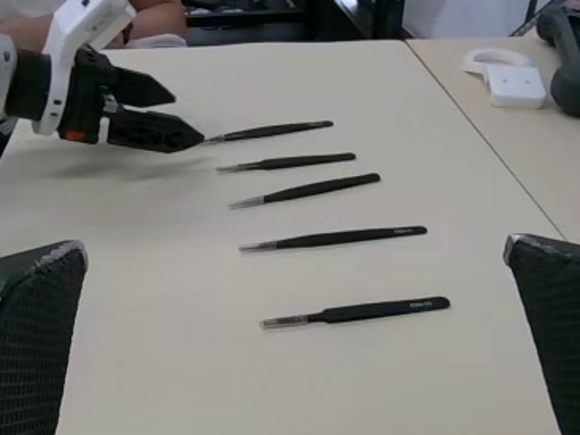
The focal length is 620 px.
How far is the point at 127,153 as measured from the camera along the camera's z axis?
1.604 feet

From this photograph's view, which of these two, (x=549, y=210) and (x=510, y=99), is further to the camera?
(x=510, y=99)

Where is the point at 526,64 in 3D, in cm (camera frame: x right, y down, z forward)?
(23.5, -15.3, 64.0)

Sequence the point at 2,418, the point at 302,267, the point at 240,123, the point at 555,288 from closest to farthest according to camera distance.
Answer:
the point at 2,418, the point at 555,288, the point at 302,267, the point at 240,123

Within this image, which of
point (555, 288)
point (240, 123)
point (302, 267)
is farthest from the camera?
point (240, 123)

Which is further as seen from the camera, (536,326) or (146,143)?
(146,143)

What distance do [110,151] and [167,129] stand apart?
0.067 metres

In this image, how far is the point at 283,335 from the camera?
338 mm

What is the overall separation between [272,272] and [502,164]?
8.59 inches

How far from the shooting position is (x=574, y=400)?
0.286 feet

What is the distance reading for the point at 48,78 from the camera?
40.8cm

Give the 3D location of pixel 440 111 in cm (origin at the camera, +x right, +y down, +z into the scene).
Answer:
(13.1, -9.2, 55.7)

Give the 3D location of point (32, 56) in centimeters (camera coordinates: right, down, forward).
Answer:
(-17.4, -10.9, 40.7)

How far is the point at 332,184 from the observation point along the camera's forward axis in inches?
17.85

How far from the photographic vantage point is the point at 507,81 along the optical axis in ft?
1.935

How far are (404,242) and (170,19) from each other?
2.392ft

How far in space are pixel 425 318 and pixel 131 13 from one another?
274 millimetres

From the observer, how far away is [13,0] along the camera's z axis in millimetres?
846

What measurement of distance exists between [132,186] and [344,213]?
15.5 cm

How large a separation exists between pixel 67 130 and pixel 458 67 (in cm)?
40.0

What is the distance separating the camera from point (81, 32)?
15.81 inches

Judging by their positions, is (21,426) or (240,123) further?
(240,123)

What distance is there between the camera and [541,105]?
0.575 m
